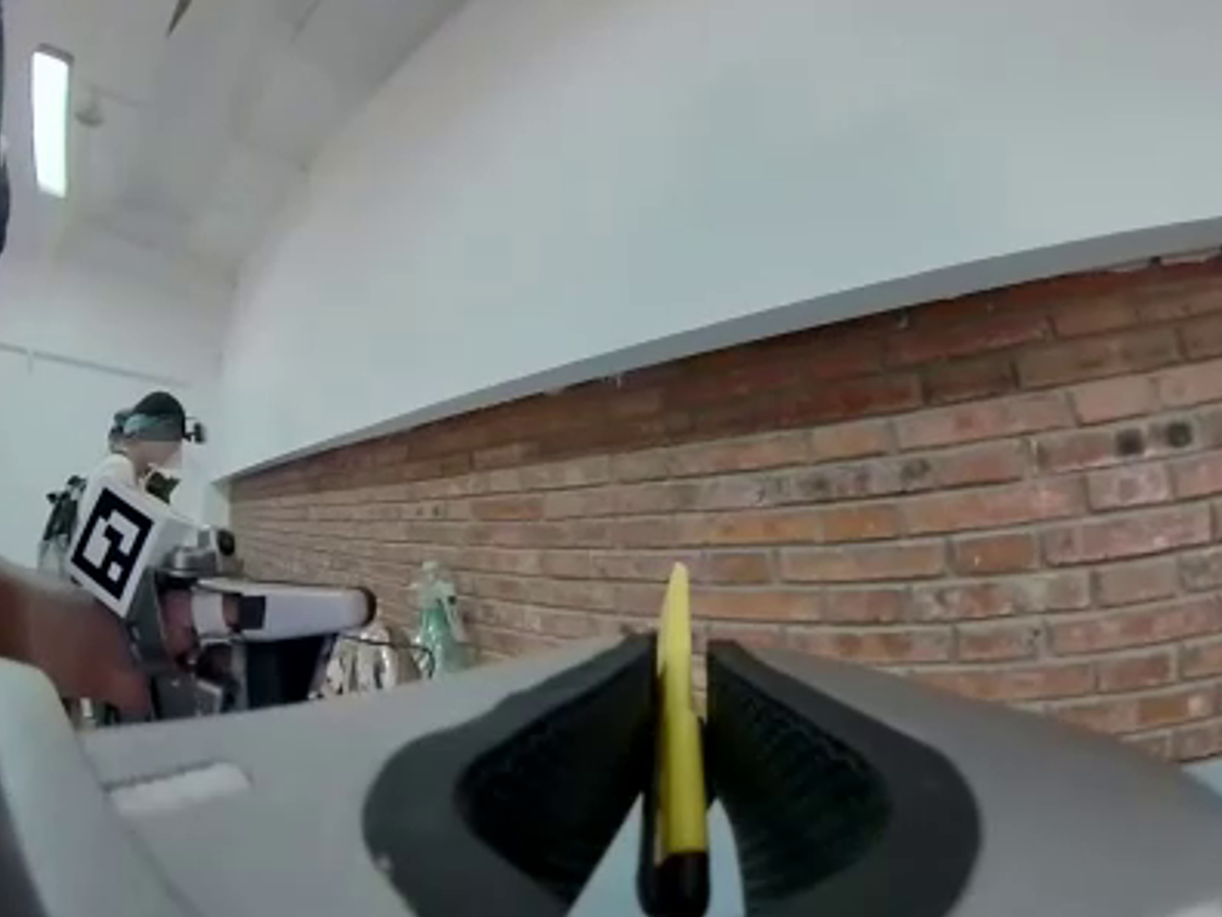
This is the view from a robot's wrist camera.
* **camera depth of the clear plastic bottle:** 34.8 in
